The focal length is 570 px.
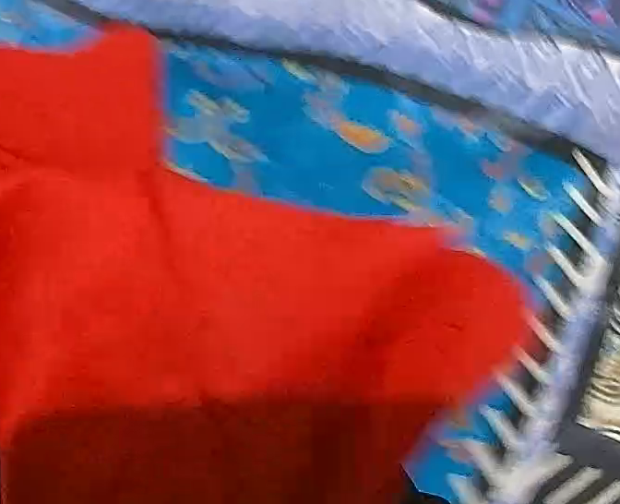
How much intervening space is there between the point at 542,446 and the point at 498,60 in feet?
0.392

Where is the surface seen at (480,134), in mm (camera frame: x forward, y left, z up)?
(172, -55, 37)

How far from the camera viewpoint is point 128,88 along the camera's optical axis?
184mm

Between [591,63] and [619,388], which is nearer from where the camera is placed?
[619,388]

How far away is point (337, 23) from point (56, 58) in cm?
10.0

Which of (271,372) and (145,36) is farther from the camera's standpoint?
(145,36)

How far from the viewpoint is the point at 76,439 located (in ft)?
0.351

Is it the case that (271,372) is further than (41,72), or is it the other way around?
(41,72)

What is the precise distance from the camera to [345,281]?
13.1cm

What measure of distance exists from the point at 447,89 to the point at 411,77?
1.3 centimetres

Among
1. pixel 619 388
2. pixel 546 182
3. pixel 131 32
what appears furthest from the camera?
pixel 131 32

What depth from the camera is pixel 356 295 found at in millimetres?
129

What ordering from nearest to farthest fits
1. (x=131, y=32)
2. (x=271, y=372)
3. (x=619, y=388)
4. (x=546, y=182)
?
(x=271, y=372) → (x=619, y=388) → (x=546, y=182) → (x=131, y=32)

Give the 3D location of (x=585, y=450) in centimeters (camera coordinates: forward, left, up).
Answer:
(13.7, -7.9, -5.1)

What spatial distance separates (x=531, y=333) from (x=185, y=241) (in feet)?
0.330

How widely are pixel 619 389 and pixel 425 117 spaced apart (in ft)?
0.328

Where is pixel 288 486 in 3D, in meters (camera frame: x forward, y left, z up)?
(0.110, 0.003, -0.048)

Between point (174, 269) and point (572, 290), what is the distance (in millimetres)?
114

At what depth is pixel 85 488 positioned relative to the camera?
0.342ft

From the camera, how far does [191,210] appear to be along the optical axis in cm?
13.2

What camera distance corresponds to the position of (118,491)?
0.345ft

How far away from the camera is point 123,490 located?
0.105 metres

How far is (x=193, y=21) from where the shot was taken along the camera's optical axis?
0.204 m
